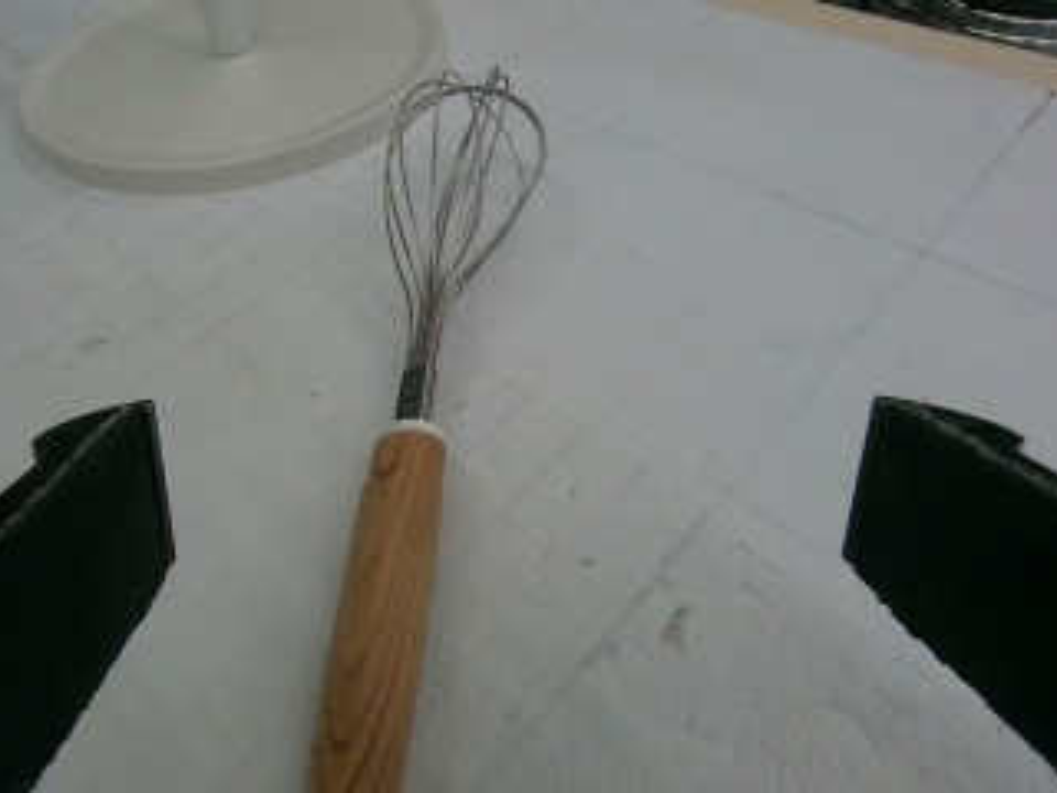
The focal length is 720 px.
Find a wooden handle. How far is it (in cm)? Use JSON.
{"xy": [384, 609], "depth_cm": 15.3}
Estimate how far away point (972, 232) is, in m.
0.236
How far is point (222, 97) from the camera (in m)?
0.326
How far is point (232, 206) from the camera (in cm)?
28.7
